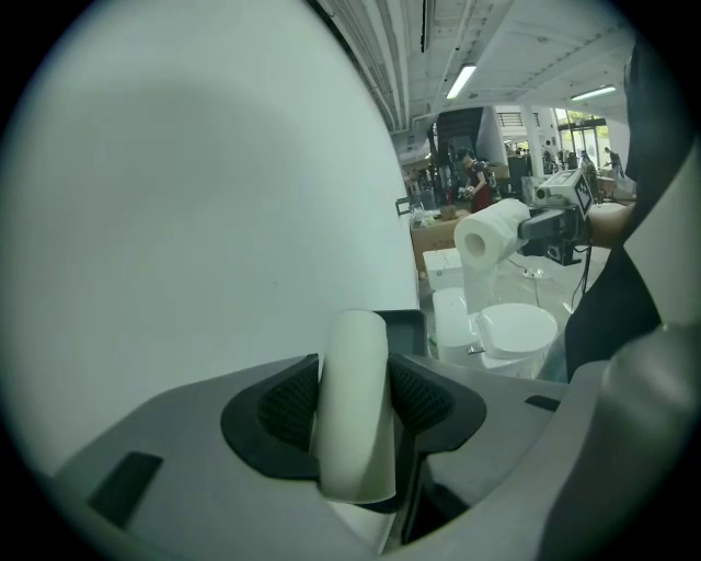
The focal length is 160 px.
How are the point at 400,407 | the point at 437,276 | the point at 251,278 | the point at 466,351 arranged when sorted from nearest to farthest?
the point at 400,407 < the point at 251,278 < the point at 466,351 < the point at 437,276

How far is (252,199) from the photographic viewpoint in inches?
4.79

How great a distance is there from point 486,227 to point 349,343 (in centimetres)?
22.3

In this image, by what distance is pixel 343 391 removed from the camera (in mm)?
77

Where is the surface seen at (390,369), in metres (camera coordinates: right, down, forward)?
(0.023, 0.053, 0.087)

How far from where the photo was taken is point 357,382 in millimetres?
79

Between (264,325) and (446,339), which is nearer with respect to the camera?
(264,325)

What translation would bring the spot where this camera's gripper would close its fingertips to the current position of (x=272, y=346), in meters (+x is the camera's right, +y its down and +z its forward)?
(-0.073, 0.004, 0.016)

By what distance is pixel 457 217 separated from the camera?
6.369ft

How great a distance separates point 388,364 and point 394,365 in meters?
0.010

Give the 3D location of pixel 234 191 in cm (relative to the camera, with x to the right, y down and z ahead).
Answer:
(-9.1, -6.9, 10.6)

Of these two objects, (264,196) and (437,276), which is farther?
(437,276)

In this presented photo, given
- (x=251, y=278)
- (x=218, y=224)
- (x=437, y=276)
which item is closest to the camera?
(x=218, y=224)

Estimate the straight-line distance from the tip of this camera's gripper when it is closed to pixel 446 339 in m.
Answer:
0.722

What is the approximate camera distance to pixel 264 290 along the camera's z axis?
127 mm

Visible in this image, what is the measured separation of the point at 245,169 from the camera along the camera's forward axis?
115 mm

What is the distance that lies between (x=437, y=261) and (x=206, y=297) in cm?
165.9

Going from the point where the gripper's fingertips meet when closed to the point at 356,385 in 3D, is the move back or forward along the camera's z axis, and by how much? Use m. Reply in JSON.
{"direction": "back", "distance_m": 0.031}

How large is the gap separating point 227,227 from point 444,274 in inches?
60.67

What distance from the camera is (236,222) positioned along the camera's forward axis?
0.108 meters

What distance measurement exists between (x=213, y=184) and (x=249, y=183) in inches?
1.39

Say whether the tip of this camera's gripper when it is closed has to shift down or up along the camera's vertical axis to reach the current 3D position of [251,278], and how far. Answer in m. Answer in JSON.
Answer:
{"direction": "up", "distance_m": 0.053}

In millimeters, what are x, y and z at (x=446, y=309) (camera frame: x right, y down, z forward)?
(472, 153, 738)

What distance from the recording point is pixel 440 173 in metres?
4.170

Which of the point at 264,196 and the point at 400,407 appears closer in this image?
the point at 400,407

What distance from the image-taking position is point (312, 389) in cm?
7.9

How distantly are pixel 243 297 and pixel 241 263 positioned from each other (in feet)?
0.083
